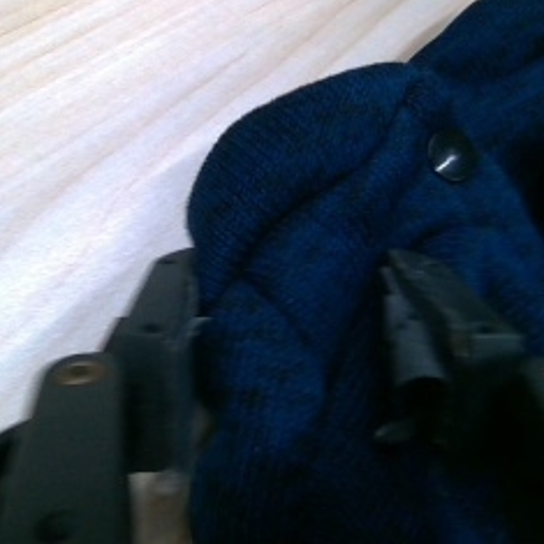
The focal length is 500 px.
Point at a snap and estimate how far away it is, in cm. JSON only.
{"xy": [452, 156], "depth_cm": 10.0}
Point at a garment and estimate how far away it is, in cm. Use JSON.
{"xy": [501, 232], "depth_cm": 9.9}
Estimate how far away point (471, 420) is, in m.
0.071
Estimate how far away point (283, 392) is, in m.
0.081
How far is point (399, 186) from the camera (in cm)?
9.6
